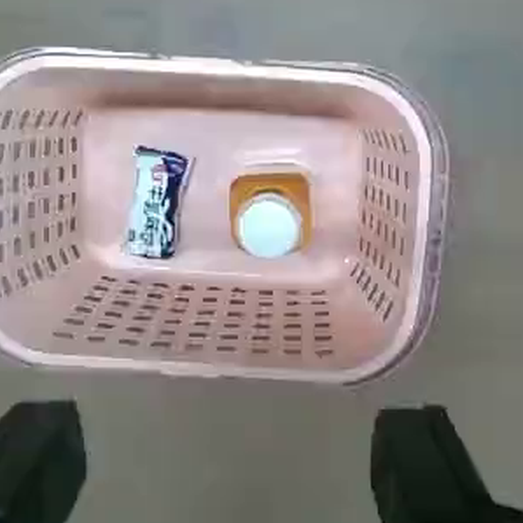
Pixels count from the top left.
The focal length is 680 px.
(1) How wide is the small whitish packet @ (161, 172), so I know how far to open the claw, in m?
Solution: I'd put it at 0.036 metres.
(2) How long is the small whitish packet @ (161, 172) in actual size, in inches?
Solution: Probably 3.4 inches.
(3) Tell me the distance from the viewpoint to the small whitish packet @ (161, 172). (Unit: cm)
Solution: I'd say 55.5 centimetres.
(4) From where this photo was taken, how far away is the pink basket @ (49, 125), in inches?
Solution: The camera is 19.6 inches from the pink basket @ (49, 125).
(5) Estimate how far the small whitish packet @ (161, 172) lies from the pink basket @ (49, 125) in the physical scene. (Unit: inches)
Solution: Roughly 3.8 inches.
